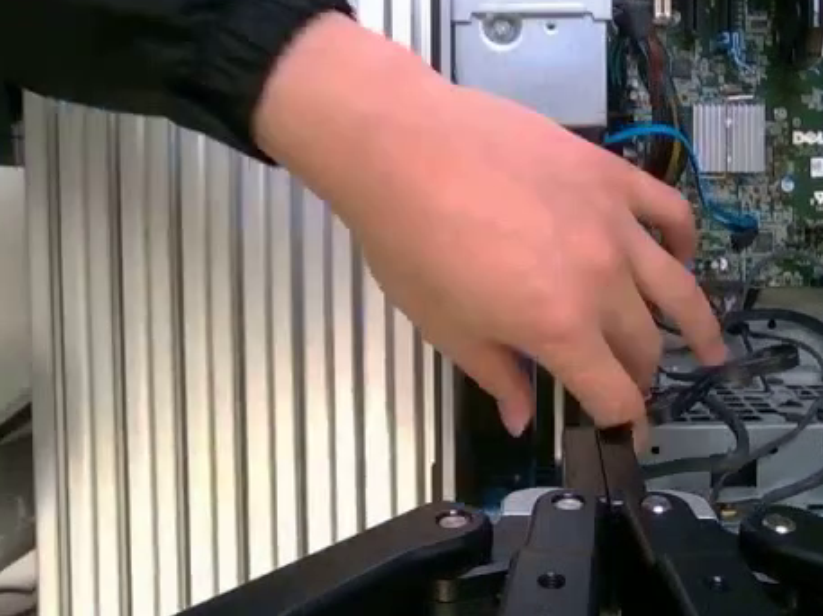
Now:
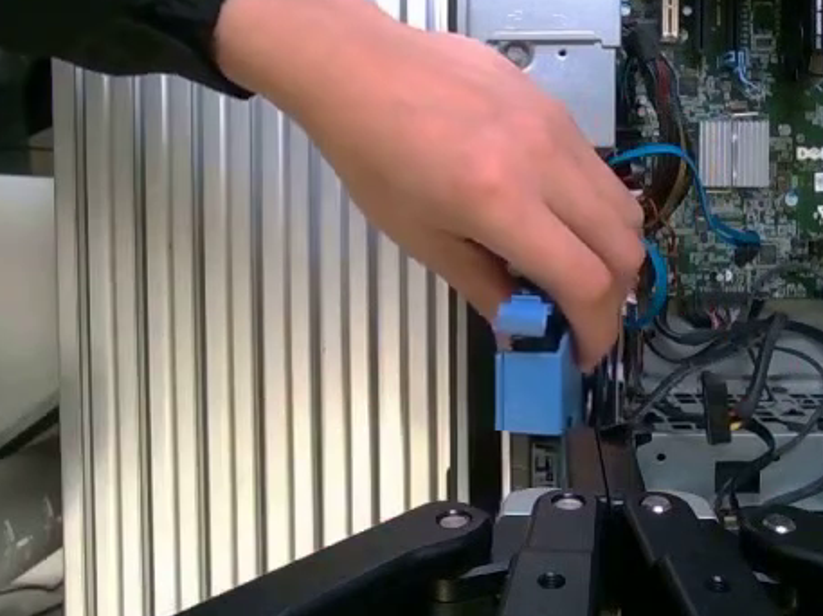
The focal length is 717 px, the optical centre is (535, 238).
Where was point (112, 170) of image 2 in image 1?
[86, 157]
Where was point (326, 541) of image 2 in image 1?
[313, 539]
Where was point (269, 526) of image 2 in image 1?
[250, 525]
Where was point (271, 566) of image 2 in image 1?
[256, 566]
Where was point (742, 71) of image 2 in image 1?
[737, 53]
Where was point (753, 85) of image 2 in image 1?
[748, 68]
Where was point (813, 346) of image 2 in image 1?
[810, 336]
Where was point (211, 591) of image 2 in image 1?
[193, 593]
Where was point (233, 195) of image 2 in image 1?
[211, 183]
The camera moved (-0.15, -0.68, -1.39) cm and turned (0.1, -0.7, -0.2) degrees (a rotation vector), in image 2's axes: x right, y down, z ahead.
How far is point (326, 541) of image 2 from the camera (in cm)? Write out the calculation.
Match in image 1: (313, 539)
Lens distortion: small
With the camera's turn undone = (313, 539) rotated by (-0.1, 0.7, 0.2) degrees = (321, 539)
Disparity in x = 321 − 326 = -5 px, too small to triangulate
Depth by eye ≈ 48.3 cm
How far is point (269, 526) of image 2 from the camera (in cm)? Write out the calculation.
Match in image 1: (250, 525)
Lens distortion: small
With the camera's turn undone = (250, 525) rotated by (-0.1, 0.7, 0.2) degrees = (259, 524)
Disparity in x = 259 − 269 = -10 px
Pixels from centre = 259 − 535 = -276 px
Depth = (focal length × move right − pixels from centre × move ahead) ÷ disparity = (717 × (-0.15) − (-276) × (-1.39)) ÷ (-10) = (-107.55 − 383.64) ÷ (-10) = -491.19 ÷ (-10) = 49.1 cm
